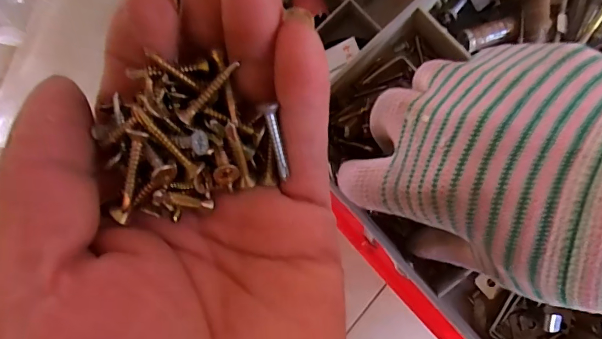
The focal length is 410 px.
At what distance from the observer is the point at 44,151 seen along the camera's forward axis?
11.1cm

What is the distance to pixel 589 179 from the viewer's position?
5.33 inches

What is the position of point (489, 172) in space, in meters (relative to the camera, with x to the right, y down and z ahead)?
(0.068, 0.001, 0.149)

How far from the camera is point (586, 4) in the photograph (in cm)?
23.2

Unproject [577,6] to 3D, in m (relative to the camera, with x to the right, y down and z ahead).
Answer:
(0.154, -0.091, 0.232)

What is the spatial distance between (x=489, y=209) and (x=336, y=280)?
6.2cm

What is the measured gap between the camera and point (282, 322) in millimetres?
121

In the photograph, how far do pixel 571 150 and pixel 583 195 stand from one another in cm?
1.6

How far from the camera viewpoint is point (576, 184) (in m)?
0.137

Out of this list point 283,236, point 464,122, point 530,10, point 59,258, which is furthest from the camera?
point 530,10

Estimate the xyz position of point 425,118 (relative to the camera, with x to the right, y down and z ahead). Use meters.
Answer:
(0.052, -0.021, 0.174)

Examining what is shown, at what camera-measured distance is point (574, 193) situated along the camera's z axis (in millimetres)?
137

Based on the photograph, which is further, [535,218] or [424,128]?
[424,128]

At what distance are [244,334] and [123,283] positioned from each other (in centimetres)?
3.7

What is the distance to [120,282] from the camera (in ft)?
0.349

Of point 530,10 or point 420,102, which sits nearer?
point 420,102

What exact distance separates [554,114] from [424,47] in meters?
0.114

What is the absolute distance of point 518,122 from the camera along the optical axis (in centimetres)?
15.0

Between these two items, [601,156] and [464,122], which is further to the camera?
[464,122]

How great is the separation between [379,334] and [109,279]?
0.463m

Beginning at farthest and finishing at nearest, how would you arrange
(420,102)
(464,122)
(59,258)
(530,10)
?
(530,10) > (420,102) > (464,122) > (59,258)

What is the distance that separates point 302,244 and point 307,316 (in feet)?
0.072

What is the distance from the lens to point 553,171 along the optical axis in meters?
0.141
